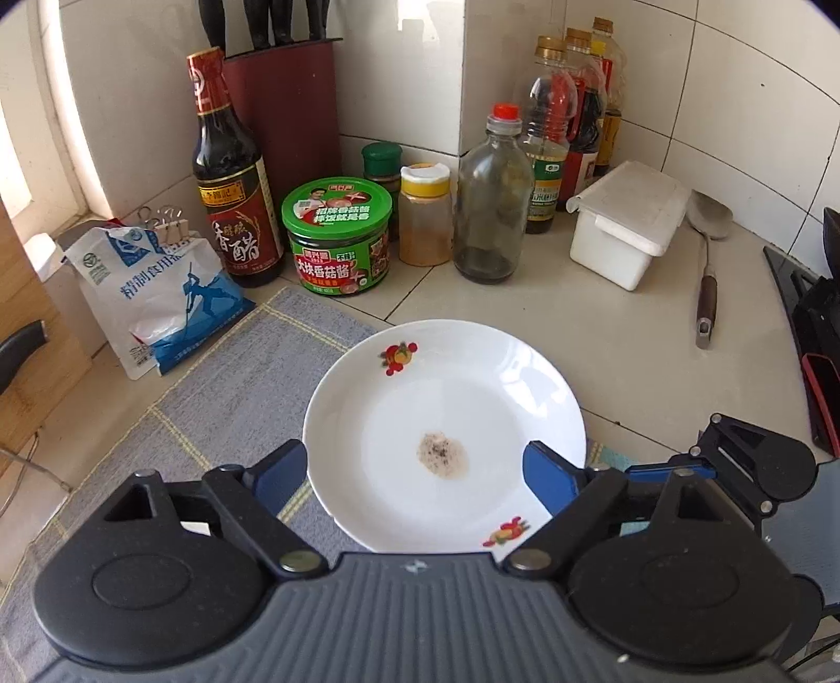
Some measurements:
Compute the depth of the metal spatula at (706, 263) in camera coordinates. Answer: 40.4 cm, roughly.
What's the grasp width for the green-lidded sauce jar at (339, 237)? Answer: About 9.1 cm across.
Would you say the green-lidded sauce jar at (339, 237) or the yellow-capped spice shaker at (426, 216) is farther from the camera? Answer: My answer is the yellow-capped spice shaker.
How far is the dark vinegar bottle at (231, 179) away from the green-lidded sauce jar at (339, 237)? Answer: They're about 11.2 cm apart.
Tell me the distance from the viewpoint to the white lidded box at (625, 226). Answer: Roughly 33.0 cm from the viewpoint.
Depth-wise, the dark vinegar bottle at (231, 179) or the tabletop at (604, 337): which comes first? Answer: The dark vinegar bottle, it seems.
